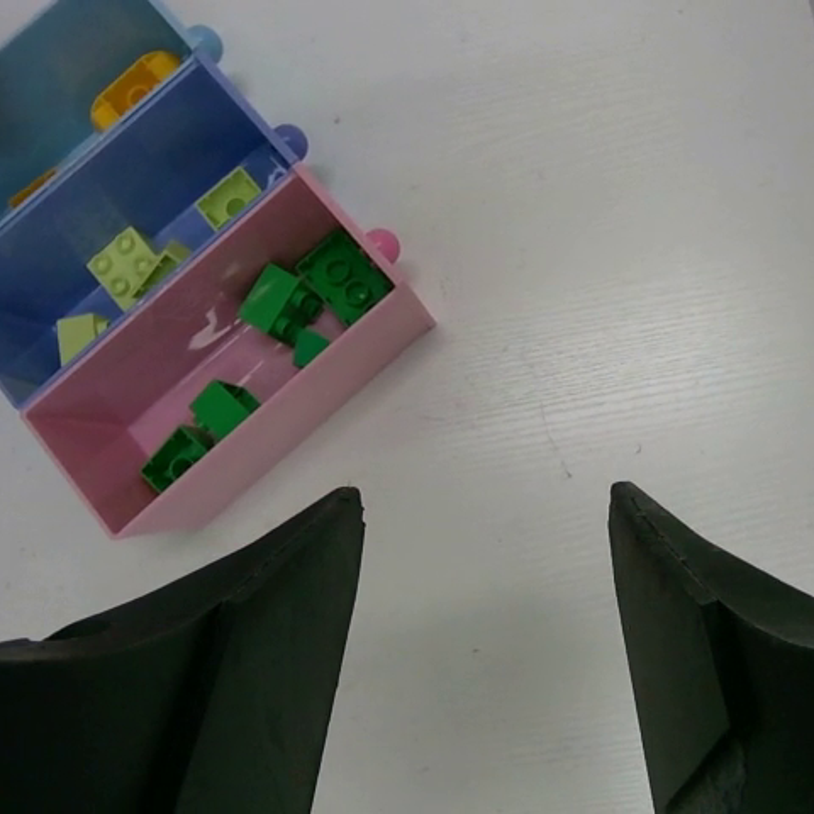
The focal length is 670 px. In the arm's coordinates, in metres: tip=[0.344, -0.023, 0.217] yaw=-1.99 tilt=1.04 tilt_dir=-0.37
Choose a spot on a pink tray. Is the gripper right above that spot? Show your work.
Pink tray: pixel (126, 394)
Where the gripper would land: (536, 511)
Gap right in the picture ~ -0.203 m
Gap up in the picture ~ 0.060 m
Picture right, in the arm's axes = (cos(yaw), sin(yaw)) = (cos(-1.99), sin(-1.99)) = (-0.407, -0.913)
Picture up, in the arm's axes = (-sin(yaw), cos(yaw)) = (0.913, -0.407)
Move = gap right * picture right + gap up * picture up = -0.203 * (-0.407, -0.913) + 0.060 * (0.913, -0.407) = (0.137, 0.161) m
Target = tip + move = (0.344, -0.023) + (0.137, 0.161) = (0.481, 0.138) m
Distance to move = sqrt(0.137**2 + 0.161**2) = 0.211 m
Lined up (within 0.02 m)? 0.211 >= 0.02, so no
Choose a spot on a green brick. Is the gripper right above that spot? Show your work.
Green brick: pixel (228, 199)
Where the gripper would land: (536, 511)
Gap right in the picture ~ -0.154 m
Gap up in the picture ~ 0.160 m
Picture right, in the arm's axes = (cos(yaw), sin(yaw)) = (cos(-1.99), sin(-1.99)) = (-0.407, -0.913)
Picture up, in the arm's axes = (-sin(yaw), cos(yaw)) = (0.913, -0.407)
Move = gap right * picture right + gap up * picture up = -0.154 * (-0.407, -0.913) + 0.160 * (0.913, -0.407) = (0.209, 0.075) m
Target = tip + move = (0.344, -0.023) + (0.209, 0.075) = (0.553, 0.052) m
Distance to move = sqrt(0.209**2 + 0.075**2) = 0.222 m
Lined up (within 0.02 m)? 0.222 >= 0.02, so no
